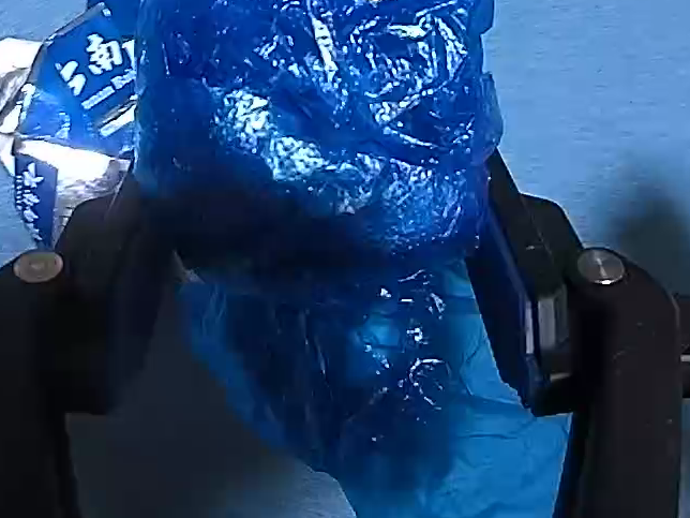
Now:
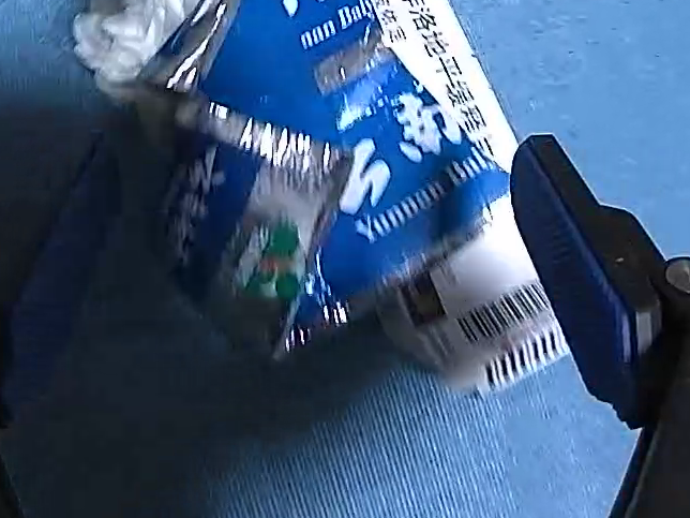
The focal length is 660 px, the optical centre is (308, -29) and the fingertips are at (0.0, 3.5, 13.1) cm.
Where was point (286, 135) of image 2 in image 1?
[78, 152]
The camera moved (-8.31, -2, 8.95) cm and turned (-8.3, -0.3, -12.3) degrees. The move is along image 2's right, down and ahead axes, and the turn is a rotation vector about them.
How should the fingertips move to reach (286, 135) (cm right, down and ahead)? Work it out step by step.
Same point in image 1: (78, 152)
Lens distortion: too large to triangulate
Estimated depth ≈ 12.6 cm
Right of the camera = (x - centre x) * depth / focal length = (286 - 308) * 12.6 / 660 = -0.4 cm
Down from the camera = (y - centre y) * depth / focal length = (135 - (-29)) * 12.6 / 660 = 3.1 cm
From the fingertips = (right, down, depth) - fingertips = (-0.4, 3.1, 12.6) - (0.0, 3.5, 13.1) = (-0.4, -0.4, -0.5) cm
Between the fingers? yes
